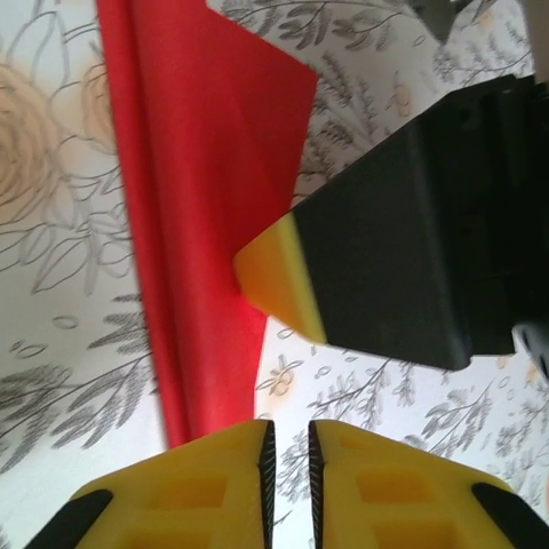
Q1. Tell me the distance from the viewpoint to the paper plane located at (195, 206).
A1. ~127 mm

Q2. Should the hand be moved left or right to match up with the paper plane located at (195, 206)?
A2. left

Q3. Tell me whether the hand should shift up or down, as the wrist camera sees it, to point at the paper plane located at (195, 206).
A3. up

